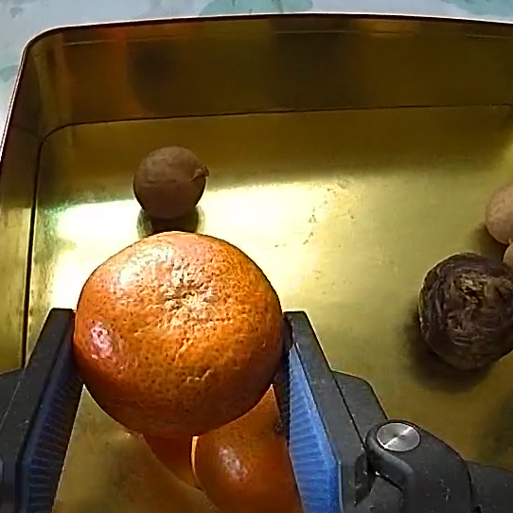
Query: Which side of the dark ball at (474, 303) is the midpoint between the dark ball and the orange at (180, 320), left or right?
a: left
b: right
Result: a
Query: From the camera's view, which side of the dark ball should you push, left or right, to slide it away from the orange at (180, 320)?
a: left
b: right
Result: a
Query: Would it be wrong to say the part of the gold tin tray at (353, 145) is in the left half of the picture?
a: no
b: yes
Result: b
